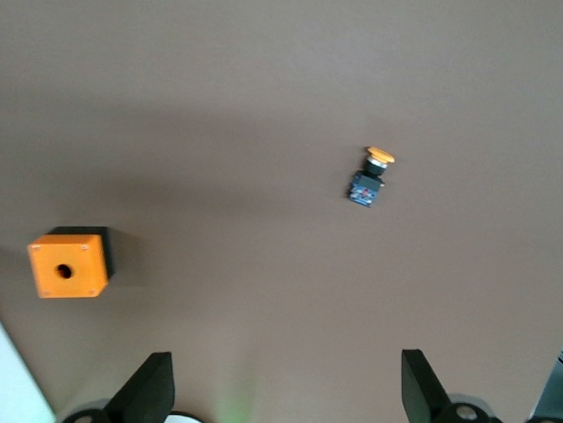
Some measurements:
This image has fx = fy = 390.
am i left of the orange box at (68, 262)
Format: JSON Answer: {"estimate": false}
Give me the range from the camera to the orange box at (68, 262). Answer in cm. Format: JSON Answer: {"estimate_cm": 49.3}
